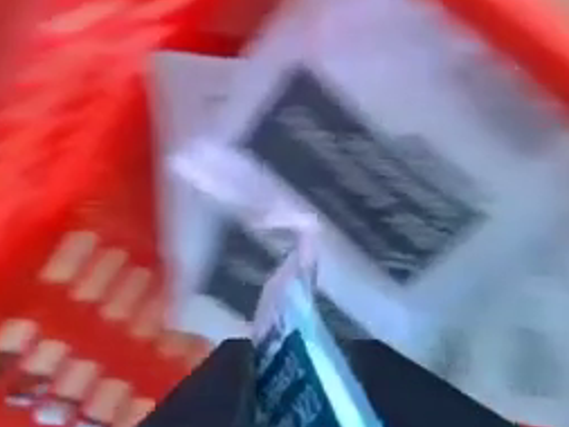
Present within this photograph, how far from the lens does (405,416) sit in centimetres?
8.0

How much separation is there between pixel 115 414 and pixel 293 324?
5.5cm

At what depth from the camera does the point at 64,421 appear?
5.06 inches

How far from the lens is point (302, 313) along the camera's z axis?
0.316 feet

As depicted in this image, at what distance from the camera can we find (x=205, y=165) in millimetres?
124

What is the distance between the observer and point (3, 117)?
3.44 inches

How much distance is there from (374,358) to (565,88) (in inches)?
1.84

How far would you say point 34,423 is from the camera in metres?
0.126

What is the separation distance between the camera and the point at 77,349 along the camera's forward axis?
0.135m

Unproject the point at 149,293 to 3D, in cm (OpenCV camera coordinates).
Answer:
(-2.7, 1.6, 14.5)

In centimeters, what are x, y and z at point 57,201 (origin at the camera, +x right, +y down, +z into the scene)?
(-4.2, -0.2, 13.4)

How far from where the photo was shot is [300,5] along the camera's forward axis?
107mm

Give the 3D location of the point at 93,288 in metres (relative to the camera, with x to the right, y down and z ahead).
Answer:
(-0.037, 0.015, 0.140)

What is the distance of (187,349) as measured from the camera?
145 mm

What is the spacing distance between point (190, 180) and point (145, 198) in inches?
0.64
